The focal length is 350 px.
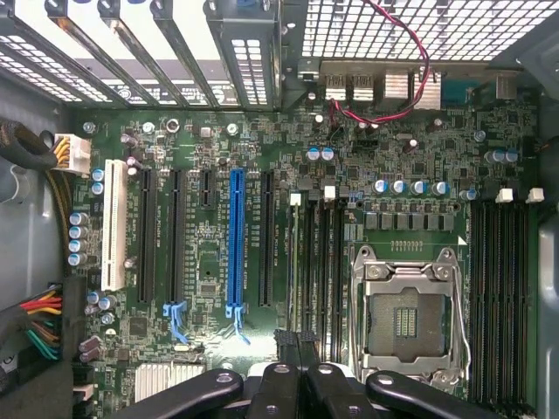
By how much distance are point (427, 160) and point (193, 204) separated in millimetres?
166

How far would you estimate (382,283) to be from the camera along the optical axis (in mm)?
228

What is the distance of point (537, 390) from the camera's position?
0.232m

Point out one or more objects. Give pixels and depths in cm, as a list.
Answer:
- socket [406,319]: 23.4 cm
- ram [293,261]: 23.6 cm

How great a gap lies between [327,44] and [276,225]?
116 millimetres

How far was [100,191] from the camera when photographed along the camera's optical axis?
231 mm

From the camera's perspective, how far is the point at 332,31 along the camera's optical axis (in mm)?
174

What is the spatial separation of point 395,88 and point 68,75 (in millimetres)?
189

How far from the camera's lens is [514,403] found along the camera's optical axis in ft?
0.753

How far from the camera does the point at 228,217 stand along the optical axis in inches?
9.40

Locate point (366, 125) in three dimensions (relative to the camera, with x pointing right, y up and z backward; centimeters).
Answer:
(5.8, 5.9, -22.8)

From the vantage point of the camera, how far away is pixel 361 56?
0.201 metres

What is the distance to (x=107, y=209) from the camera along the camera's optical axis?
0.739 ft

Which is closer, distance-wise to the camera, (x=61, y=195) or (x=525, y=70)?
(x=525, y=70)

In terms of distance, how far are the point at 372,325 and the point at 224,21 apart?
20.0cm

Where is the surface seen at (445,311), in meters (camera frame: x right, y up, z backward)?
(0.114, -0.067, -0.234)

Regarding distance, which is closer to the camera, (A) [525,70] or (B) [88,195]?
(A) [525,70]

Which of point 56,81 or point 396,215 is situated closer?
point 56,81
